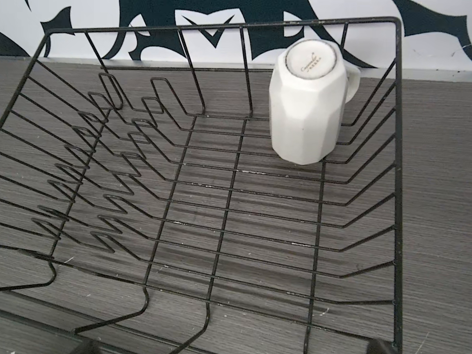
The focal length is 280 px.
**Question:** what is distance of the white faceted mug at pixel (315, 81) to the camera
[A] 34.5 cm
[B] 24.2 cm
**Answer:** B

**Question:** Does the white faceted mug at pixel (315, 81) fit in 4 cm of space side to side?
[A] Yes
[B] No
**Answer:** B

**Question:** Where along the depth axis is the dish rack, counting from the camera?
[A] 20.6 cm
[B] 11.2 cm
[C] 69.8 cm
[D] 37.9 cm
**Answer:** D

